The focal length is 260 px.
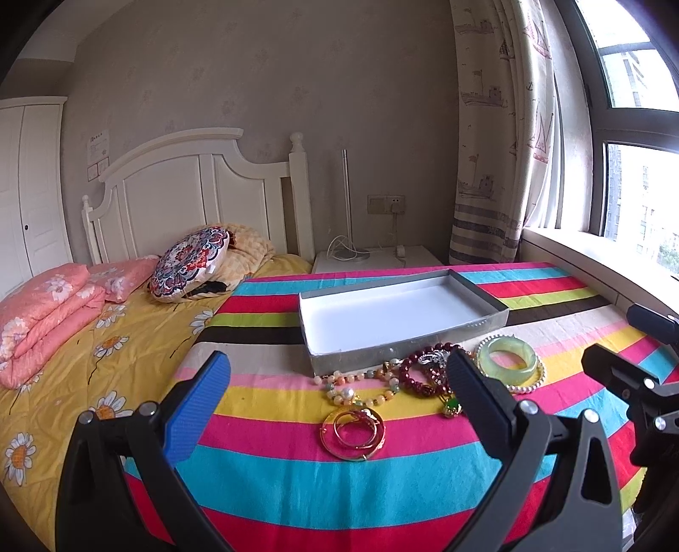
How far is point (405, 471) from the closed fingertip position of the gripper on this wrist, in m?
0.142

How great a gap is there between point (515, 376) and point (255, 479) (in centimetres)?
28.2

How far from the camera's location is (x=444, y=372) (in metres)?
0.265

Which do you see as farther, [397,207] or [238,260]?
[397,207]

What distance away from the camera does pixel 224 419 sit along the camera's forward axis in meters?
0.229

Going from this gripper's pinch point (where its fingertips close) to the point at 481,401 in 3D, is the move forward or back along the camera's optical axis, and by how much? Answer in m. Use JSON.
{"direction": "back", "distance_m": 0.055}

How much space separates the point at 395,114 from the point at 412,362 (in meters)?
1.119

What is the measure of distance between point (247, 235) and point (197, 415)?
1090 mm

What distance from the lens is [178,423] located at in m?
0.063

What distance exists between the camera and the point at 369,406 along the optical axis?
9.46 inches

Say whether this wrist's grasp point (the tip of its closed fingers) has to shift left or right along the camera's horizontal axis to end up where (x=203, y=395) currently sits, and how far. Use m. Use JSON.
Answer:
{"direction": "left", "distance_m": 0.051}

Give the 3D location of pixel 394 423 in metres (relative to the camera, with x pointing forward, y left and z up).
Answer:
(0.220, -0.054, -0.138)

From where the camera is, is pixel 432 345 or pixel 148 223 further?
pixel 148 223

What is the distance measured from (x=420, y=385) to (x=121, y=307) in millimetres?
1157

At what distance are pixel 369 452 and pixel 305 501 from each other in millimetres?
71

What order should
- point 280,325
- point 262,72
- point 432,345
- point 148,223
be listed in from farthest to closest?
1. point 148,223
2. point 262,72
3. point 280,325
4. point 432,345

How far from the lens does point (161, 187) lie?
106.8 centimetres

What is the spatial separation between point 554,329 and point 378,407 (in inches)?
12.34

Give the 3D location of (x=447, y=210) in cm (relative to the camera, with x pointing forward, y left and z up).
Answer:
(116.7, -52.5, 33.4)

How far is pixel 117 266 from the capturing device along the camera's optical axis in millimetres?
1082

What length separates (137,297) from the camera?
90.6 cm

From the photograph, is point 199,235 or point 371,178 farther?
point 371,178

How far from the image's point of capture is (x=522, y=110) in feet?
1.644

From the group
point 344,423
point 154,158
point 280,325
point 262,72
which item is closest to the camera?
point 344,423

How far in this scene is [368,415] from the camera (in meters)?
0.225

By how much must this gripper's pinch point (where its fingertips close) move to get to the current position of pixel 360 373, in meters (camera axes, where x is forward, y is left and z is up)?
(0.151, -0.025, -0.070)

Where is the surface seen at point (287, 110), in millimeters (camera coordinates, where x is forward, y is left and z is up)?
(997, 230, 767)
